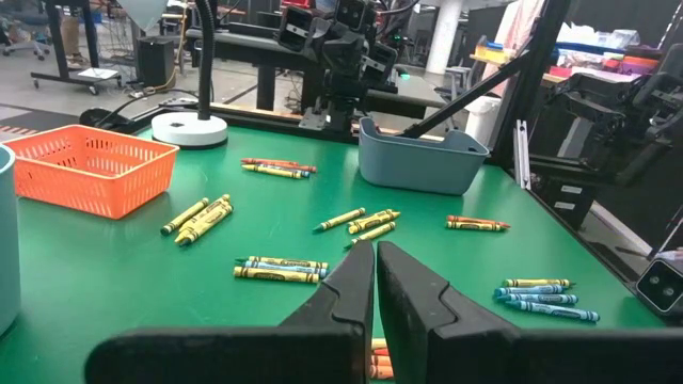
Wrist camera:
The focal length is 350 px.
On which side of the yellow crayon at (203,203), right or left as the camera sees it, should a brace go so it doesn't tip when the gripper pushes it sideways? Answer: left
From the viewpoint of someone looking back toward the camera, is the grey-blue crayon at (541,289) left of the yellow crayon at (203,203)? Answer: yes
